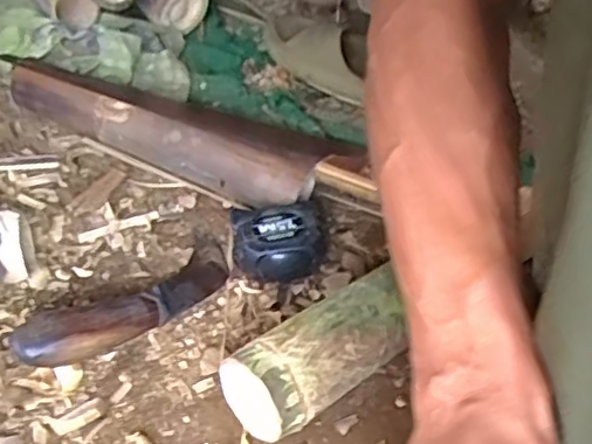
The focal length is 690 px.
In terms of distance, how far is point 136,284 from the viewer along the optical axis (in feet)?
1.982

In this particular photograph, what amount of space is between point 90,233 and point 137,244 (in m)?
0.047

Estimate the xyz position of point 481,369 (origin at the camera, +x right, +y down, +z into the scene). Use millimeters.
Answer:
(78, 63, 290)

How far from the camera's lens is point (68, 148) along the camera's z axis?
2.363 ft

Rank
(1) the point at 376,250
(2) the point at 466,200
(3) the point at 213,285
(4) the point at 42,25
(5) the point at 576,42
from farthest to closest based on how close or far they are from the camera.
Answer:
(4) the point at 42,25
(1) the point at 376,250
(3) the point at 213,285
(2) the point at 466,200
(5) the point at 576,42

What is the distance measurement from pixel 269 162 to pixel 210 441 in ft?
0.923

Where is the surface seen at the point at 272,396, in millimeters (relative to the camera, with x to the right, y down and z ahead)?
(-17, 121, 460)

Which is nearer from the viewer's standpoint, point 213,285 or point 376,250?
point 213,285

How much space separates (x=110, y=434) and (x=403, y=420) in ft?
0.751

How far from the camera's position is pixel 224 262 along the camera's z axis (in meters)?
0.635

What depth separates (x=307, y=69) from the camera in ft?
2.851

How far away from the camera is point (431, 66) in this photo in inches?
13.41

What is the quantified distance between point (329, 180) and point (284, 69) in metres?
0.269

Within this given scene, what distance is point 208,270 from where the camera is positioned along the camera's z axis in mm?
621

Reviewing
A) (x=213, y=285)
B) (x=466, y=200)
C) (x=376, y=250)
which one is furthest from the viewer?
(x=376, y=250)

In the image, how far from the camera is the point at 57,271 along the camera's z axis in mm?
605

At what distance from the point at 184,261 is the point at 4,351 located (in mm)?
179

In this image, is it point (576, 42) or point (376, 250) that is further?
point (376, 250)

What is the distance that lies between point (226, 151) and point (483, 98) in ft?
1.234

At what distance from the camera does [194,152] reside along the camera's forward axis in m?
0.683

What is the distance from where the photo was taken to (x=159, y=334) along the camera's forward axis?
22.08 inches

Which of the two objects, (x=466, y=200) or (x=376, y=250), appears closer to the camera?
(x=466, y=200)

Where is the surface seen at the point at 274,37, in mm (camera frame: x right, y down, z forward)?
(-30, -226, 904)
